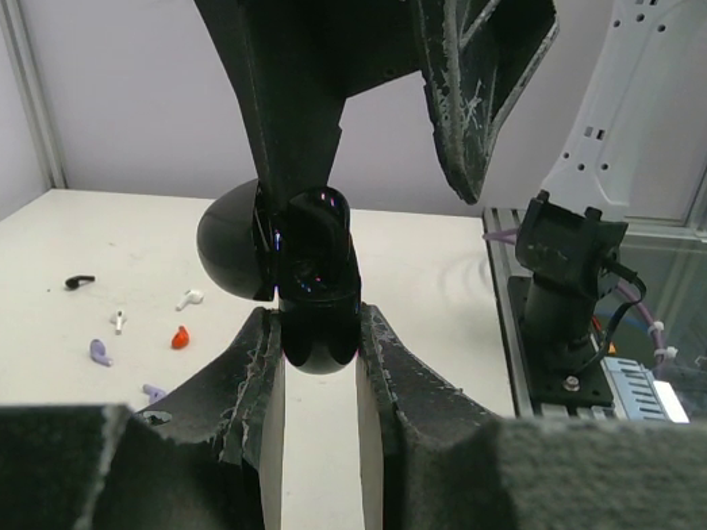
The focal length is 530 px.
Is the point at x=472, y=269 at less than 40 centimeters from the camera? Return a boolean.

False

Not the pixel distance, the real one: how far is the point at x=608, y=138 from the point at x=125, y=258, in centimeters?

That's roughly 55.7 centimeters.

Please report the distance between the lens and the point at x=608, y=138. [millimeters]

It's roughly 437 millimeters from the lens.

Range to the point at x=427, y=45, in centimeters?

I'd say 11.5 centimeters.

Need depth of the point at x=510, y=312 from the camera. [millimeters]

Approximately 578 millimeters.

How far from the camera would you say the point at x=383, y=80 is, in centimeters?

Its depth is about 18.8 centimeters.

